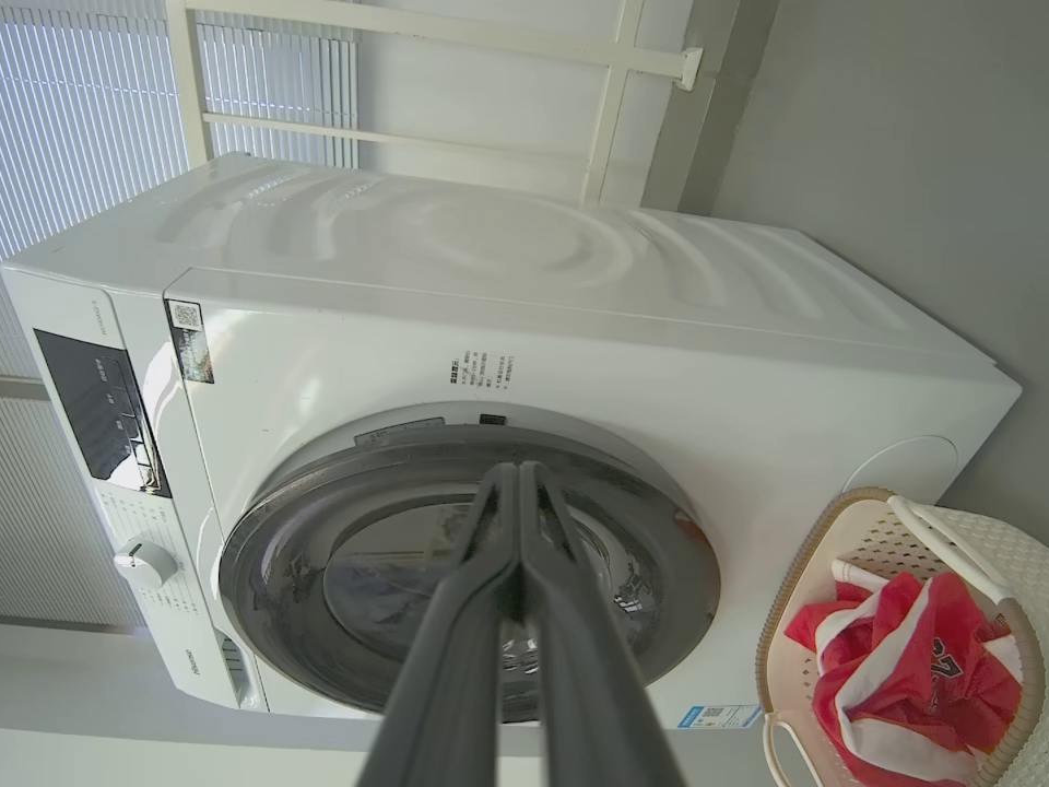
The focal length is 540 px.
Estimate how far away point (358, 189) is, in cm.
65.6
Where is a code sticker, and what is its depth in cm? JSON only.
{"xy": [187, 317], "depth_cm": 38.5}
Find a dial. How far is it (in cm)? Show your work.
Position in the image: (143, 564)
Opposite edges: (125, 543), (164, 582)
Size in the image = sqrt((164 - 125)^2 + (582 - 543)^2) = 55 px
Real size ≈ 5.3 cm
Depth = focal length * real size / size in the image = 540 * 5.3 / 55 = 52.0 cm
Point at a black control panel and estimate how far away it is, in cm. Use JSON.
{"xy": [98, 411], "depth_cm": 43.8}
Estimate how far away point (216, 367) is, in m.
0.406
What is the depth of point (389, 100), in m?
1.134
